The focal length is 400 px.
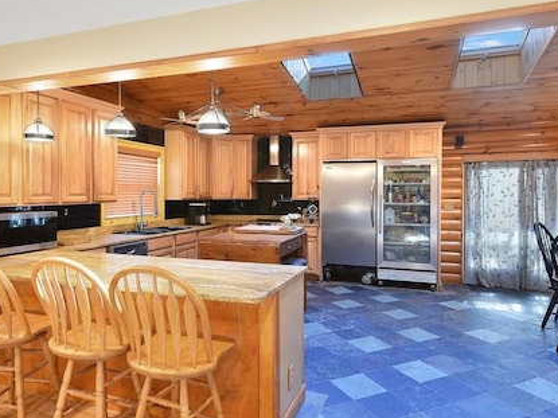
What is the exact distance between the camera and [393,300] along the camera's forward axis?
16.0ft

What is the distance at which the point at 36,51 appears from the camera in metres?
2.35

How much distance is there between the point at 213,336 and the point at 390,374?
1.50 m

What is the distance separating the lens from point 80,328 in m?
1.94

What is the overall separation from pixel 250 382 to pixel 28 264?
164cm

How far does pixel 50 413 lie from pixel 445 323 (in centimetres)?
349

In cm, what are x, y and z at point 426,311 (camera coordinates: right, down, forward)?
(162, 112, 445)

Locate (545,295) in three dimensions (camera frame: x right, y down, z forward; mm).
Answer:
(3409, 1101, 5233)

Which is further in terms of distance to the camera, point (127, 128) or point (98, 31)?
point (127, 128)

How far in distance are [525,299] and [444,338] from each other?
2.04 m

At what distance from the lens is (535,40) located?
3.73m

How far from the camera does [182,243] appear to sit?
492 centimetres

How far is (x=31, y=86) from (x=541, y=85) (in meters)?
4.69

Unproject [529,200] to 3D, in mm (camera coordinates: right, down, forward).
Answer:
(3291, -111, 5344)

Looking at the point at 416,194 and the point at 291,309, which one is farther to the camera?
the point at 416,194

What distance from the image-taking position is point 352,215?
18.2ft

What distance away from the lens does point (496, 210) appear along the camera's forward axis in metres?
5.50

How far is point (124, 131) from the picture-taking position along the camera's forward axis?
10.8 ft

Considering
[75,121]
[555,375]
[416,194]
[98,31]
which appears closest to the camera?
[98,31]

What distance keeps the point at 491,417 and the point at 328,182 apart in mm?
3660

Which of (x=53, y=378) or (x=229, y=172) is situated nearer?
(x=53, y=378)

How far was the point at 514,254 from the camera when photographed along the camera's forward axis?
5.47 meters

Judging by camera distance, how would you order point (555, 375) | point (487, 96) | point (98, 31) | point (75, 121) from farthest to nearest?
point (487, 96) > point (75, 121) > point (555, 375) > point (98, 31)
